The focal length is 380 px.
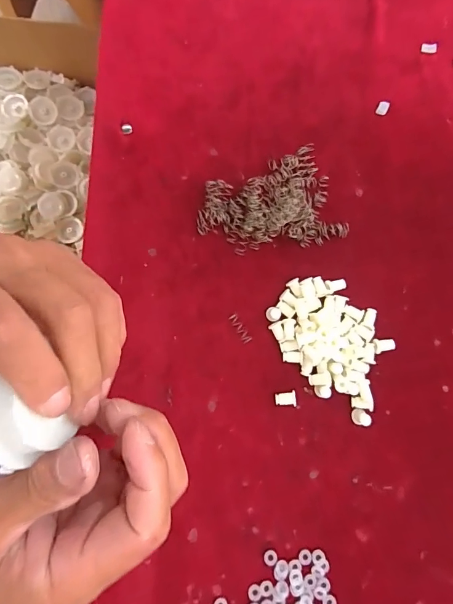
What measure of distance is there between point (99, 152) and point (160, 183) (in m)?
0.061

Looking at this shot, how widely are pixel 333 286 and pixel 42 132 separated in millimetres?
777

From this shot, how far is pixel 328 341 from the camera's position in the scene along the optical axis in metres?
0.300

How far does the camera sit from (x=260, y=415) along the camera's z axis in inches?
12.13

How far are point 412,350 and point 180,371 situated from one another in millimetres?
187

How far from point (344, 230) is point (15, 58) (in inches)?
34.29

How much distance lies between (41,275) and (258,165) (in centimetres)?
20.8

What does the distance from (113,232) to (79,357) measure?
163 millimetres

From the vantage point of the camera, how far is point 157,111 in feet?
1.059

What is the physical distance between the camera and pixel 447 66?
0.331 m

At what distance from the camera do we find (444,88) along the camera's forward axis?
0.330 m

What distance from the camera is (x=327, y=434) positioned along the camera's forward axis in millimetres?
310

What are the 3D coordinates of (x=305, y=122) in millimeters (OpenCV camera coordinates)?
(71, -163, 318)

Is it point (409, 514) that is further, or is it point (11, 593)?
point (409, 514)

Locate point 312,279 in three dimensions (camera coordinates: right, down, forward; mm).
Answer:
(72, -21, 311)

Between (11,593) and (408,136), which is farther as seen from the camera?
(408,136)

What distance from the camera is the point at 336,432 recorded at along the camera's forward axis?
310 mm

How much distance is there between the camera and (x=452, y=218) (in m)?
0.318

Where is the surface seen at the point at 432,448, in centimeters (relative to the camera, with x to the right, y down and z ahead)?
(16.1, 11.0, 31.2)

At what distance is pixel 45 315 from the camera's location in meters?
0.171

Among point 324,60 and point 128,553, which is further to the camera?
point 324,60
